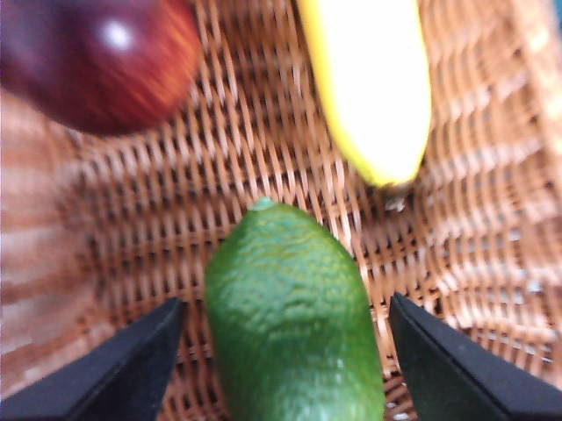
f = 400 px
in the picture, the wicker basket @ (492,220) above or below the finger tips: above
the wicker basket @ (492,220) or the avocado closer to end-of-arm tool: the avocado
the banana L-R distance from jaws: 26 mm to the right
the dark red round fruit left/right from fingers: 52 mm to the left
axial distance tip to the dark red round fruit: 11 mm
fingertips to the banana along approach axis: 34 mm
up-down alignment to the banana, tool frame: 66 mm up
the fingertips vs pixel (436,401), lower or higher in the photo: higher
